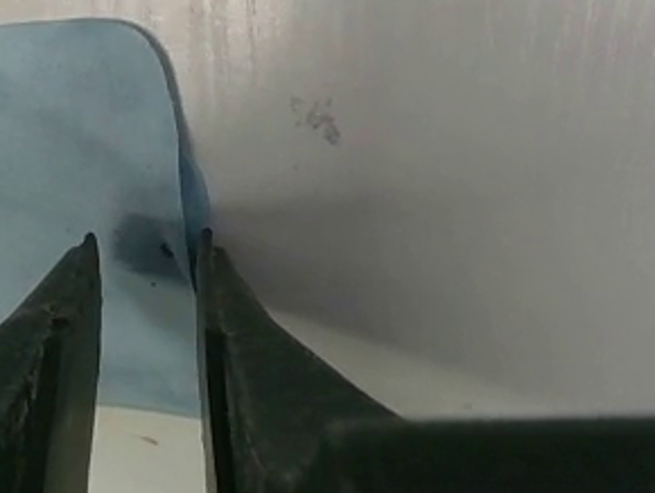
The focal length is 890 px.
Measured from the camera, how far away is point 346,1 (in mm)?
121

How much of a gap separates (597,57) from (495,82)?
13 mm

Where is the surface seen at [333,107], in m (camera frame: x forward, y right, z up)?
(0.130, 0.001, 0.020)

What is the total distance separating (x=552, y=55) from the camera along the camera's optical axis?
0.388ft

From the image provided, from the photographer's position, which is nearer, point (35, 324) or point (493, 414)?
point (35, 324)

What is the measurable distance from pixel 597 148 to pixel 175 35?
0.201ft

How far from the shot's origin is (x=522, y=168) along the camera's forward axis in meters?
0.128

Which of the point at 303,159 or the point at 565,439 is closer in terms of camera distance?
the point at 565,439

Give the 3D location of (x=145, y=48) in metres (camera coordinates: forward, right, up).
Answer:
(0.133, -0.028, 0.030)

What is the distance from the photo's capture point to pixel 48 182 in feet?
0.498

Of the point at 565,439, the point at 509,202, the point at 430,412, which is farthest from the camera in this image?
the point at 430,412

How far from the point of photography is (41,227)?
158 mm

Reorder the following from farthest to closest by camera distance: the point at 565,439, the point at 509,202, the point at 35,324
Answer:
the point at 509,202
the point at 35,324
the point at 565,439

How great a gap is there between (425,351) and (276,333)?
4.8cm

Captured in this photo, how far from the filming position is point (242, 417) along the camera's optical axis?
0.082 meters

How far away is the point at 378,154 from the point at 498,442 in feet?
0.324

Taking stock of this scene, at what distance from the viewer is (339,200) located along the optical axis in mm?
138

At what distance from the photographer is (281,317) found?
15.3cm

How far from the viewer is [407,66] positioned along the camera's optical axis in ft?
0.406

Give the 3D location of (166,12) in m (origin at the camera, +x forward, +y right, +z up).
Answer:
(0.129, -0.024, 0.035)

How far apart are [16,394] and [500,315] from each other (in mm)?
80
